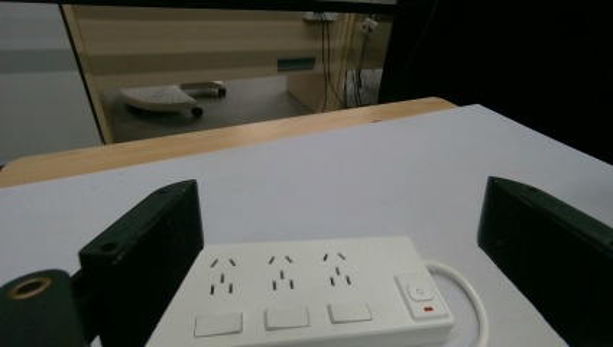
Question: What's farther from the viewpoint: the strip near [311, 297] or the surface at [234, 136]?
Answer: The surface at [234, 136] is the farther one.

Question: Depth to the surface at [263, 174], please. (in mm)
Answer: 386 millimeters from the camera.

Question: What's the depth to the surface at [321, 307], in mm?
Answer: Estimated at 220 millimeters.

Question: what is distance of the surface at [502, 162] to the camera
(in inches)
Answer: Maybe 18.7 inches.

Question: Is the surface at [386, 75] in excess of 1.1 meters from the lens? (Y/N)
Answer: Y

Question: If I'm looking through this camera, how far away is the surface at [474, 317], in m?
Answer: Close to 0.253 meters.

